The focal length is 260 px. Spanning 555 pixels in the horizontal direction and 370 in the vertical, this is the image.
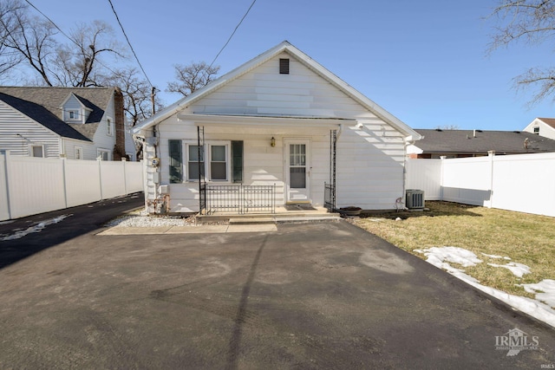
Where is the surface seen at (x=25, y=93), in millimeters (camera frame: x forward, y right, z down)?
(20469, -19777, -7216)

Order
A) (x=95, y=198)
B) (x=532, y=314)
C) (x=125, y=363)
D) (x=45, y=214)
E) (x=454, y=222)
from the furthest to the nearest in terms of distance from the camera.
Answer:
(x=95, y=198) > (x=45, y=214) > (x=454, y=222) > (x=532, y=314) > (x=125, y=363)

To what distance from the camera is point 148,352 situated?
2.42 metres

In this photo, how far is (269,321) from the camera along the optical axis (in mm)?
2928

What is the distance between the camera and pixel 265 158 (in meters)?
9.50

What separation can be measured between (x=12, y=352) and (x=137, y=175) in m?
18.7

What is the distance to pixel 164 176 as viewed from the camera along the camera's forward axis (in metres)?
9.09

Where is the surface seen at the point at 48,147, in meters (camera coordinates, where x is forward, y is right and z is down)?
(16.66, -14.60, -2.38)

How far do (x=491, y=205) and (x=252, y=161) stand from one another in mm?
10457

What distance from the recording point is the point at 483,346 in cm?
253

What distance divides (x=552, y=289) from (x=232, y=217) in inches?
273

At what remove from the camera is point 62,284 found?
12.9 ft

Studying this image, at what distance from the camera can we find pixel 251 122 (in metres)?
8.12

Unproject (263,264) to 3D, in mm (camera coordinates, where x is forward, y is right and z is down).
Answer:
(4707, -258, 1440)

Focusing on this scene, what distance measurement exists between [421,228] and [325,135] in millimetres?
4418

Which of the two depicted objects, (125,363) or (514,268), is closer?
(125,363)

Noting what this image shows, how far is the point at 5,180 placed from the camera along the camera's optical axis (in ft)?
27.9

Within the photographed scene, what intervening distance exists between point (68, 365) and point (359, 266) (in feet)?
13.4

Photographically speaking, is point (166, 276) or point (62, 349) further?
point (166, 276)

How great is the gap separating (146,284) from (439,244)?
5939 mm

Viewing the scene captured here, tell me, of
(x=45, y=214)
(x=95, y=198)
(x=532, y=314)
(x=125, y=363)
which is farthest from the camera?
(x=95, y=198)

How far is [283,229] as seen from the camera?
24.3 feet

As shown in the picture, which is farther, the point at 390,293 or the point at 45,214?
the point at 45,214
